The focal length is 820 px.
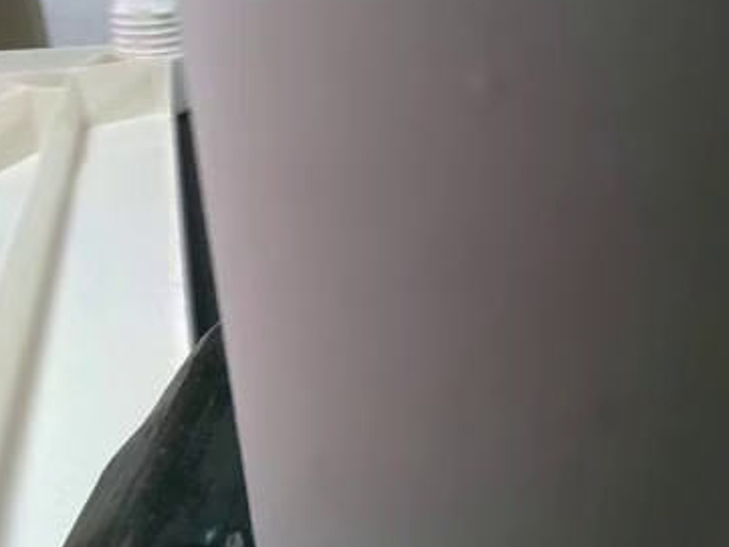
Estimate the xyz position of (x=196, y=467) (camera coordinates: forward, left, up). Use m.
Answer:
(0.064, 0.013, -0.015)

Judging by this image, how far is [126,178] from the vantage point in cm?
29.8

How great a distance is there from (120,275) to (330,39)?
20.7cm

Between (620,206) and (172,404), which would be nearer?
(620,206)

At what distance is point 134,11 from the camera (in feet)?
1.353

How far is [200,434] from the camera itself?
0.219ft

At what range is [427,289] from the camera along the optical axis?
0.049m

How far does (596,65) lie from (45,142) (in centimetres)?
31.3

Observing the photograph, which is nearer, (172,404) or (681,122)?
(681,122)

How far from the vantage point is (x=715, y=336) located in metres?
0.047

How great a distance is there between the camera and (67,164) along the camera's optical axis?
30.6 cm

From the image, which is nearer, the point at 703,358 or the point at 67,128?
the point at 703,358

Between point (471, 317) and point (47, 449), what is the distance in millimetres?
150

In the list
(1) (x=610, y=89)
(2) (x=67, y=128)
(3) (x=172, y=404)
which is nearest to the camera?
(1) (x=610, y=89)

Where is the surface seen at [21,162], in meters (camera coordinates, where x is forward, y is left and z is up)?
(0.314, 0.130, 0.042)

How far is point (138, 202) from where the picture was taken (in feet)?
0.927

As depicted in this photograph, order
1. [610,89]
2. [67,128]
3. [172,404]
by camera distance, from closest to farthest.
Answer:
1. [610,89]
2. [172,404]
3. [67,128]

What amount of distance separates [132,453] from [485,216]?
0.039 m

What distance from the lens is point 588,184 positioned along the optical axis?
4.4cm

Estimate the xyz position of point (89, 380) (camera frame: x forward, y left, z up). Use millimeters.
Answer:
(198, 64, -25)

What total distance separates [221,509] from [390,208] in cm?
2.8

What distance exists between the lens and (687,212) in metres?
0.044
